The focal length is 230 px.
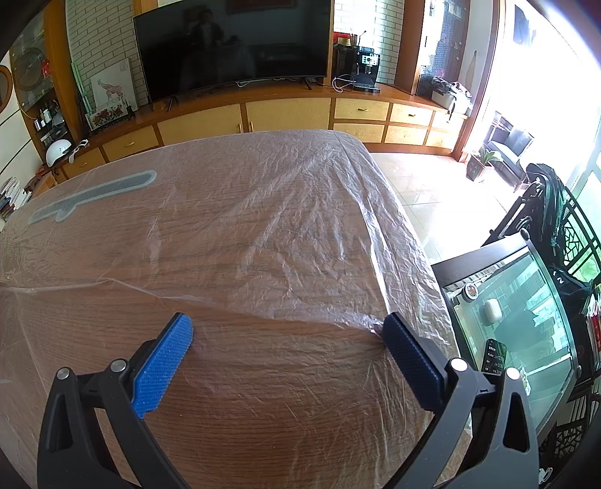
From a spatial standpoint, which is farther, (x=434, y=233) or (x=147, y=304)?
(x=434, y=233)

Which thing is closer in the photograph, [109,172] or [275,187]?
[275,187]

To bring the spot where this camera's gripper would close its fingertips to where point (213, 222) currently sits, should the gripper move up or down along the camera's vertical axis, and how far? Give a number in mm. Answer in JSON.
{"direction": "up", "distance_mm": 59}

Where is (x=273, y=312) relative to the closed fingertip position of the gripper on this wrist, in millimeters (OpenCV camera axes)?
(-10, -6, -8)

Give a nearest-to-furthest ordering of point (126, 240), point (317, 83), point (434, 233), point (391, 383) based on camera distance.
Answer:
point (391, 383) → point (126, 240) → point (434, 233) → point (317, 83)

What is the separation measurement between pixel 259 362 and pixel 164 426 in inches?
2.56

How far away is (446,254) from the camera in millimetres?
1069

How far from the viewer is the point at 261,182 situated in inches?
7.22

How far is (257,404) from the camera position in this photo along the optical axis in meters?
0.093

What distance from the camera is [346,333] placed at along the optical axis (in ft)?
0.373

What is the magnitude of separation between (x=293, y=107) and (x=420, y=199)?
40.01 inches

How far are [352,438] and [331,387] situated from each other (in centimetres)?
3.0

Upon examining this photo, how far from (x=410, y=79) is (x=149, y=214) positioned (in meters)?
2.223

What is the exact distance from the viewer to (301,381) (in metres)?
0.100

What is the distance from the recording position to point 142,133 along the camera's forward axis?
113.7 cm

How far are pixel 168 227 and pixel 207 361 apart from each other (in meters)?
0.104

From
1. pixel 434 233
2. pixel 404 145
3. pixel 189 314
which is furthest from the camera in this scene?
pixel 404 145

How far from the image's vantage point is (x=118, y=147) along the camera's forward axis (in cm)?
113.9

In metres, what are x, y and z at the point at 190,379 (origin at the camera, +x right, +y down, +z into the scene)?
(-0.051, 0.064, 0.098)

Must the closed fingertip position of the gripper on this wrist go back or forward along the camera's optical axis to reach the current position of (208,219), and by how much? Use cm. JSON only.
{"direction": "forward", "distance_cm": 3.1}

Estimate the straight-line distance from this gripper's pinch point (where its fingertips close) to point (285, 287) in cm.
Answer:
1.8

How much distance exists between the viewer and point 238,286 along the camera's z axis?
0.425 ft

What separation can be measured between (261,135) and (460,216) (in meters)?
1.581

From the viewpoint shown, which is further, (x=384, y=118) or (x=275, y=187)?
(x=384, y=118)

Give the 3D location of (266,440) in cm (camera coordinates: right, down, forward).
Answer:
(-1.1, 8.7, 8.2)

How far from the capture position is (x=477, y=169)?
4.683 ft

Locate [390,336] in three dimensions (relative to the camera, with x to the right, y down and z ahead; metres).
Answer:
(0.050, 0.041, 0.101)
